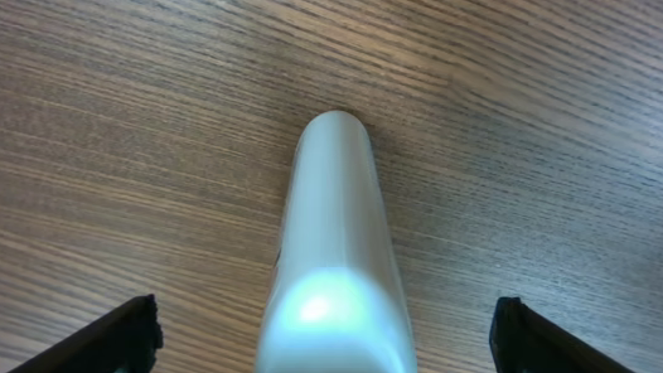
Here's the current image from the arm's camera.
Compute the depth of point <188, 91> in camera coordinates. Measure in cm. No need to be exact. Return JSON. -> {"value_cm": 15}
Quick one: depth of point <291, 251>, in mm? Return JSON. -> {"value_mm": 80}
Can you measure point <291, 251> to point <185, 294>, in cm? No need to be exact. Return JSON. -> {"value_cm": 14}
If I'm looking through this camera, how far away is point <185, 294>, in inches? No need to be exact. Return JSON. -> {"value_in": 8}
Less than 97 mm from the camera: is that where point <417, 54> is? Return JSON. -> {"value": false}
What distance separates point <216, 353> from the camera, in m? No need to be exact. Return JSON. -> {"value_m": 0.22}
